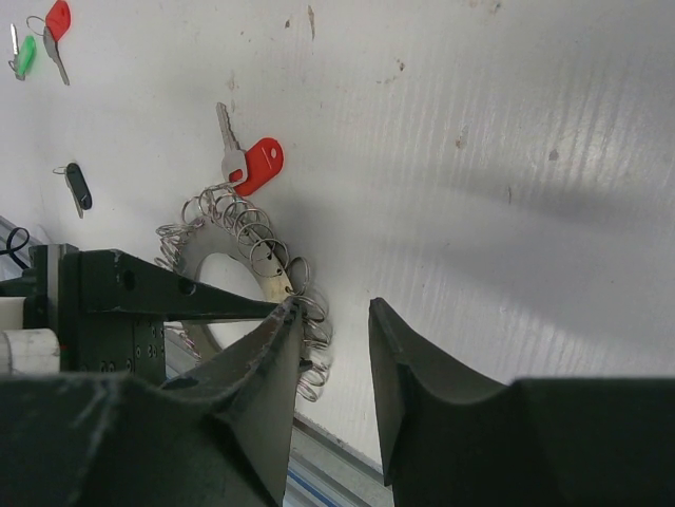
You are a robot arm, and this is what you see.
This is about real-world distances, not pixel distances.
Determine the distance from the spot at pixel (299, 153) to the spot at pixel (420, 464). 7.4 inches
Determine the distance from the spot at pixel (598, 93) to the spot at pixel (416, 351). 4.5 inches
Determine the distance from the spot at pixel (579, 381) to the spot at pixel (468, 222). 5.8 inches
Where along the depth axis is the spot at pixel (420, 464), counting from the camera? 2.5 inches
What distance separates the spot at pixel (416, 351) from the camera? 3.7 inches
